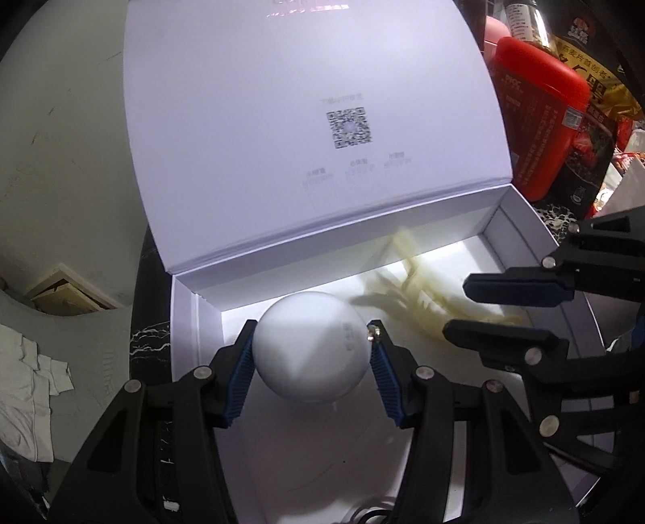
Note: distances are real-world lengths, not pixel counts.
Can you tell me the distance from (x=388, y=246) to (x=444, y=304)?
0.05m

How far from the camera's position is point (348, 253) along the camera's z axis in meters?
0.14

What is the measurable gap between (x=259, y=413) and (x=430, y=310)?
0.389 ft

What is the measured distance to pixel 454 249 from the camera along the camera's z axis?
16.3cm

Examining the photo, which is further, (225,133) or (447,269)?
(447,269)

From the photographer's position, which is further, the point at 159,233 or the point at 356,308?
the point at 356,308

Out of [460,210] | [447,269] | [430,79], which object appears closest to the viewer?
[430,79]

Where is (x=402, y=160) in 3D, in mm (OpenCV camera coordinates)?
(44, -49, 112)

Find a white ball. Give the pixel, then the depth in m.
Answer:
[312,346], 0.088 m

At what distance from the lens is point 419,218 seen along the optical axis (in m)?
0.13

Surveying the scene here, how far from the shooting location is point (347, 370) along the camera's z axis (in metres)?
0.09

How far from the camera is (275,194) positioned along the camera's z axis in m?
0.11

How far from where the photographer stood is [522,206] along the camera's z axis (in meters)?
0.12

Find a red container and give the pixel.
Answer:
(540, 116)

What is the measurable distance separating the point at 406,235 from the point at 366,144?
60 millimetres

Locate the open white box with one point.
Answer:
[189, 323]

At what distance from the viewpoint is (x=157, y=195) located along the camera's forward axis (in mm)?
104

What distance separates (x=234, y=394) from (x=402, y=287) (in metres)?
0.12

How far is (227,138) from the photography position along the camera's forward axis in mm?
101

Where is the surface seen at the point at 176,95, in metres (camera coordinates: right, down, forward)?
(-0.069, -0.081, 0.090)

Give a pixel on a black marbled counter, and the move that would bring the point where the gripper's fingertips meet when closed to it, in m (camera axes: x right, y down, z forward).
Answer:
[150, 338], offset (-0.133, 0.031, 0.031)
